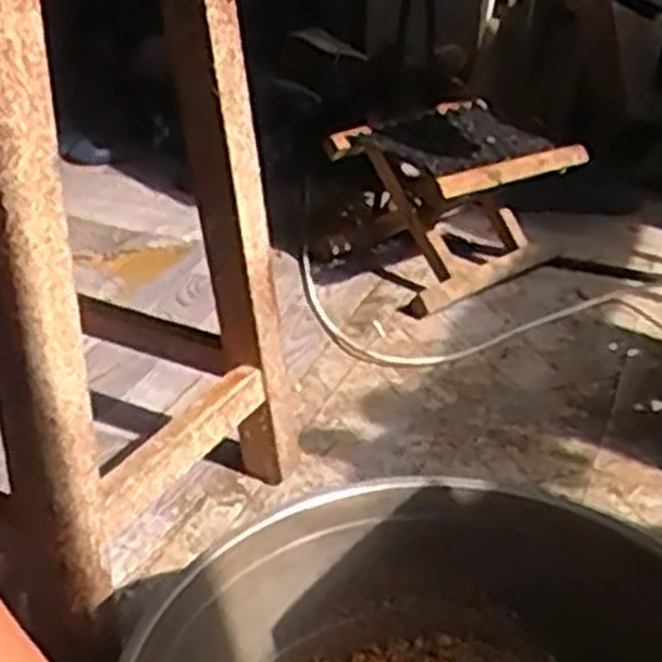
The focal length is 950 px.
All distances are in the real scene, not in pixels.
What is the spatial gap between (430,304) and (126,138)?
666 mm

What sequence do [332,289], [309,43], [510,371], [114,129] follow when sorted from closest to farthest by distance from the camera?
[510,371], [332,289], [114,129], [309,43]

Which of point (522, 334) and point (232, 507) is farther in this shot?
point (522, 334)

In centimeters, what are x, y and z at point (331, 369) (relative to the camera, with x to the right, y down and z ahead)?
(0.1, 4.5, 113.8)

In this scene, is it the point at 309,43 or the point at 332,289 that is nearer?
the point at 332,289

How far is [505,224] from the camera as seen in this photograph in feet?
4.455

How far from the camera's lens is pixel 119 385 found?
3.615ft

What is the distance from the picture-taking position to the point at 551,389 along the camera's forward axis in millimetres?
1118

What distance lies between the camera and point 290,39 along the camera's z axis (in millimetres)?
2136

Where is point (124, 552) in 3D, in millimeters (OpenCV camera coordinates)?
(-185, 199, 865)

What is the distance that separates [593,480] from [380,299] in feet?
1.393

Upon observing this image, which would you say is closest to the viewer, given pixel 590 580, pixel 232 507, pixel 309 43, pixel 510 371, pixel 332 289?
pixel 590 580

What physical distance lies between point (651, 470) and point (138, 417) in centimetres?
55.2

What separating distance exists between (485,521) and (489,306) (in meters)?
0.619

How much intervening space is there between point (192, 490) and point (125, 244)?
1.913 feet

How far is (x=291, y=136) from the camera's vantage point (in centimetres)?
171.9

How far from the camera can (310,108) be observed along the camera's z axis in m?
1.724

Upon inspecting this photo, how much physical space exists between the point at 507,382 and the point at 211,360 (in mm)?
392

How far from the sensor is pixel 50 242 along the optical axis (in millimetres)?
611

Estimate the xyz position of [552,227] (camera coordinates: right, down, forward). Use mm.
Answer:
(374, -174, 1591)

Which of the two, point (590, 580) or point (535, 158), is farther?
point (535, 158)

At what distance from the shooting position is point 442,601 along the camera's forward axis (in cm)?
70.5

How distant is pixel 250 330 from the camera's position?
866 mm
